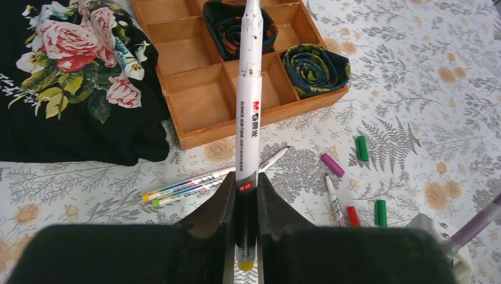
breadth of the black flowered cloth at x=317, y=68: 9.2 cm
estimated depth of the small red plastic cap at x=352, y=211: 36.9 cm
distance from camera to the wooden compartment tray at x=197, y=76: 35.5 cm
